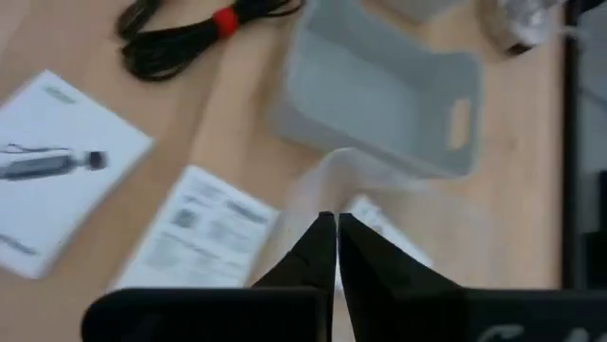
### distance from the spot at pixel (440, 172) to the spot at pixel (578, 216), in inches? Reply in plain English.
The spot at pixel (440, 172) and the spot at pixel (578, 216) are 14.5 in apart.

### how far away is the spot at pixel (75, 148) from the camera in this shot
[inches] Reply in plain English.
Seen from the camera, the spot at pixel (75, 148) lies at a depth of 8.6 in.

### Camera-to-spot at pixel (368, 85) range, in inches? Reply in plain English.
From where the picture was taken, the spot at pixel (368, 85) is about 14.0 in away.

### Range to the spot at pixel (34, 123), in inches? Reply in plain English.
Relative to the camera, the spot at pixel (34, 123) sits at a depth of 8.3 in.

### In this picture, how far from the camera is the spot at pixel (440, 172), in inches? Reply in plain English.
From the lens, the spot at pixel (440, 172) is about 10.8 in away.

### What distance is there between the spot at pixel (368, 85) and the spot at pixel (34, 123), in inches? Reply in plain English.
As the crow flies, the spot at pixel (368, 85) to the spot at pixel (34, 123) is 12.0 in.

